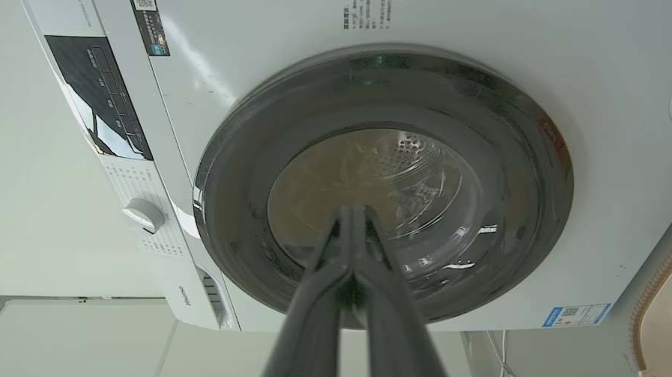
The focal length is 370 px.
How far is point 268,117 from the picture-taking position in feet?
1.258

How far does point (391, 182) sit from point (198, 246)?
0.305 metres

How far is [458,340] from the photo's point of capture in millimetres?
1398

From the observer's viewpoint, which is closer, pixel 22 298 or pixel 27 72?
pixel 27 72

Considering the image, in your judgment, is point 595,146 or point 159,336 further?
point 159,336

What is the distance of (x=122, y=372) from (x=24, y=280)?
25.23 inches

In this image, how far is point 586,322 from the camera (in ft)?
2.280

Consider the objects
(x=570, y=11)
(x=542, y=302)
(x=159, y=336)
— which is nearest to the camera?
(x=570, y=11)

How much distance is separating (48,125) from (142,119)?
885 millimetres

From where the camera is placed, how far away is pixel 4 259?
1430 millimetres

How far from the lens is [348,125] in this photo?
1.343 ft

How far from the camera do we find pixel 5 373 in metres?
1.302

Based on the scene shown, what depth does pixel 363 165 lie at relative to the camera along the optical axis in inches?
20.97

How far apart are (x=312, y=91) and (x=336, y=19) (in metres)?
0.074

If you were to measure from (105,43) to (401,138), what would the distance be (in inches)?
13.85

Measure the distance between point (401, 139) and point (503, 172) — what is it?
136 millimetres

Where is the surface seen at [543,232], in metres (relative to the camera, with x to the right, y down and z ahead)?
(0.279, 0.059, 0.489)

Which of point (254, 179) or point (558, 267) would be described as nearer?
point (254, 179)

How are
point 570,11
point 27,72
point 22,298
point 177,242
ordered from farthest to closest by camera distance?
point 22,298
point 27,72
point 177,242
point 570,11

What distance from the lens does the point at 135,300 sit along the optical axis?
152.8 cm

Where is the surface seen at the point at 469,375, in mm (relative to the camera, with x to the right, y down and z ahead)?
(474, 669, 1292)

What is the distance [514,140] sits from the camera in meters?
0.402

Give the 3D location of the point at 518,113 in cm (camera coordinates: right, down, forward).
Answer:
(18.8, -7.8, 37.9)
